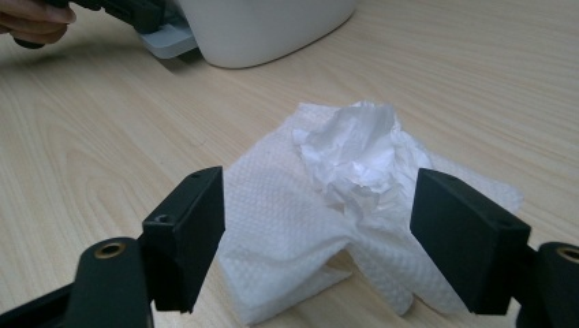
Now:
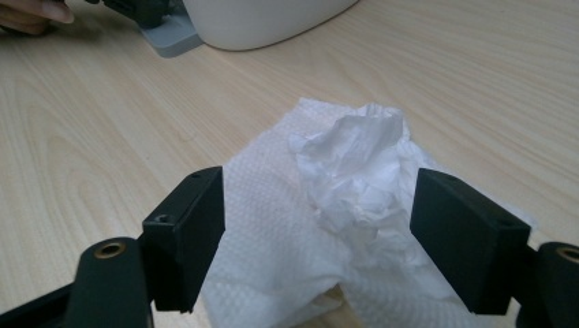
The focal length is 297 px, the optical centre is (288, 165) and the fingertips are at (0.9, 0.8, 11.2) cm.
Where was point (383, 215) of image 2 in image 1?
[382, 189]
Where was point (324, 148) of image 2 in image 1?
[325, 139]
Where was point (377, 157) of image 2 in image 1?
[373, 147]
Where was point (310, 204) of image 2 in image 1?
[316, 189]
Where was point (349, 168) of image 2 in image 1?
[349, 156]
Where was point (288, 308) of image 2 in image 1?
[304, 272]
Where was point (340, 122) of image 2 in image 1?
[338, 113]
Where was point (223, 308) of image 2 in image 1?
[242, 280]
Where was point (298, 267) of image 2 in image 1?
[310, 235]
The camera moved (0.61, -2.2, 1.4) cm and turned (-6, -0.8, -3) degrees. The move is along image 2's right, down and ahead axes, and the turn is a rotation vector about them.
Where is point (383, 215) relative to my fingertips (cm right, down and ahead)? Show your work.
Same point in image 1: (382, 189)
Lens distortion: small
Corrected for the turn = (382, 189) rotated by (6, 0.8, 3) degrees = (386, 163)
Disparity in y = 163 - 215 = -52 px
Pixels from centre = 163 - 165 = -2 px
Depth = (focal length * move down - pixels from centre * move ahead) / disparity = (297 * (-2.2) - (-2) * 1.4) / (-52) = (-653.4 - (-2.8)) / (-52) = -650.6 / (-52) = 12.5 cm
Right of the camera = (x - centre x) * depth / focal length = (383 - 288) * 12.5 / 297 = 4.0 cm
Down from the camera = (y - centre y) * depth / focal length = (215 - 165) * 12.5 / 297 = 2.1 cm
Offset = (right, down, depth) - fingertips = (4.0, 2.1, 12.5) - (0.9, 0.8, 11.2) = (3.1, 1.3, 1.3) cm
Would closing now pinch that exact spot? maybe
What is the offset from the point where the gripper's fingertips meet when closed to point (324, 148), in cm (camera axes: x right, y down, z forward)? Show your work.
Same point in image 1: (325, 139)
Lens distortion: small
Corrected for the turn = (325, 139) rotated by (6, 0.8, 3) degrees = (332, 109)
Disparity in y = 109 - 148 = -39 px
Pixels from centre = 109 - 165 = -56 px
Depth = (focal length * move down - pixels from centre * move ahead) / disparity = (297 * (-2.2) - (-56) * 1.4) / (-39) = (-653.4 - (-78.4)) / (-39) = -575 / (-39) = 14.7 cm
Right of the camera = (x - centre x) * depth / focal length = (324 - 288) * 14.7 / 297 = 1.8 cm
Down from the camera = (y - centre y) * depth / focal length = (148 - 165) * 14.7 / 297 = -0.8 cm
Offset = (right, down, depth) - fingertips = (1.8, -0.8, 14.7) - (0.9, 0.8, 11.2) = (0.9, -1.6, 3.5) cm
Would closing now pinch that exact spot? no
